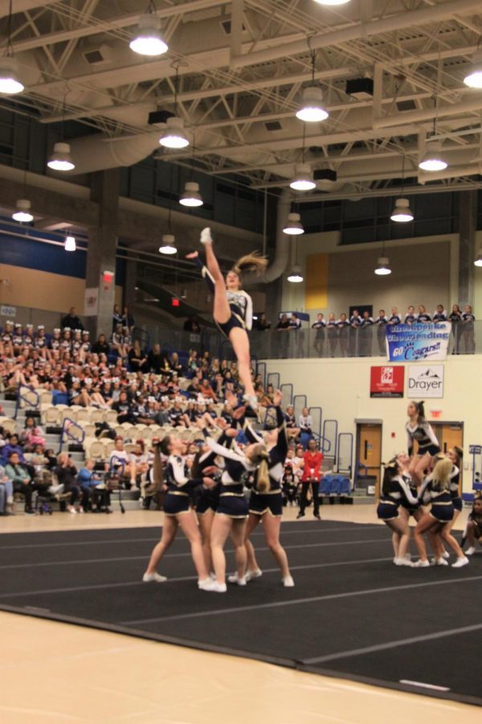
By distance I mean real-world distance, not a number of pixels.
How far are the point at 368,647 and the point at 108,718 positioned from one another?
2.94 m

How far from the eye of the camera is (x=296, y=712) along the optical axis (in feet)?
19.7

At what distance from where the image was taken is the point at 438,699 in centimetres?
637

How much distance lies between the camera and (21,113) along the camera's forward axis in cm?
3125

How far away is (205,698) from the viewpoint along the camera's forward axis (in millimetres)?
6223

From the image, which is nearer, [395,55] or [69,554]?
[69,554]

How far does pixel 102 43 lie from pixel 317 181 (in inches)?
386

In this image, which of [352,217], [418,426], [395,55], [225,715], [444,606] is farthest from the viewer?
[352,217]

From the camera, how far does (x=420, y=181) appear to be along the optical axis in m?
27.7

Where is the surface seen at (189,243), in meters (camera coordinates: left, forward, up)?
(2.00, 38.09, 4.66)

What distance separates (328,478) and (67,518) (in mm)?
13097

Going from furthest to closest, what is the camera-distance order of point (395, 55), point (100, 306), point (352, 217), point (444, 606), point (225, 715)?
point (352, 217) > point (100, 306) > point (395, 55) > point (444, 606) > point (225, 715)

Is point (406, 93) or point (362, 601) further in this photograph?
point (406, 93)

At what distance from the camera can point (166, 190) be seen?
38188 mm

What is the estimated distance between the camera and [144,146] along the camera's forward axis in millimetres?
29781

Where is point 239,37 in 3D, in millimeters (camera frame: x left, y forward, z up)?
(25, 20438, 6835)

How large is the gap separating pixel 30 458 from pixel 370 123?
13668 millimetres

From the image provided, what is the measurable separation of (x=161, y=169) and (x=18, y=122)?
698 centimetres

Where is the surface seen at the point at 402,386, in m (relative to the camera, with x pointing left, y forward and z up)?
(-5.69, 34.06, -0.86)

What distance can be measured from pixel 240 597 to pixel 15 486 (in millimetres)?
11809

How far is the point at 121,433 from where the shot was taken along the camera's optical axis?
2650cm

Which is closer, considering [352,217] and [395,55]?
[395,55]

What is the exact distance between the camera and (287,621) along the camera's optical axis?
29.8ft
